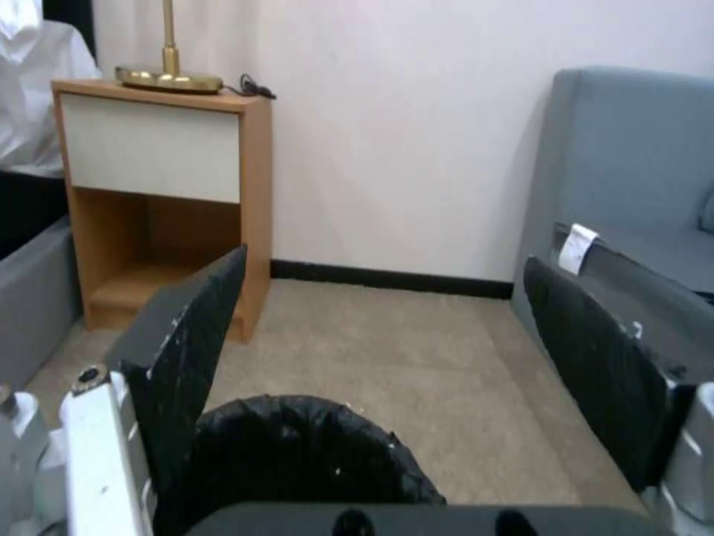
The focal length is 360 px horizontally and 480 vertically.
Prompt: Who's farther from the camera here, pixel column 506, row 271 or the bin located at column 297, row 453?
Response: Pixel column 506, row 271

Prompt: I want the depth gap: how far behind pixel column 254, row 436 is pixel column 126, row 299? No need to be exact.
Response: 54 centimeters

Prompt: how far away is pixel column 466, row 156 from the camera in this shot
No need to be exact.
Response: 112 centimeters

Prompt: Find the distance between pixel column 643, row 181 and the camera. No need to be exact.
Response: 96 centimeters

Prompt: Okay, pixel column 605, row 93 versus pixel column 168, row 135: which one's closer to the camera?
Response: Pixel column 168, row 135

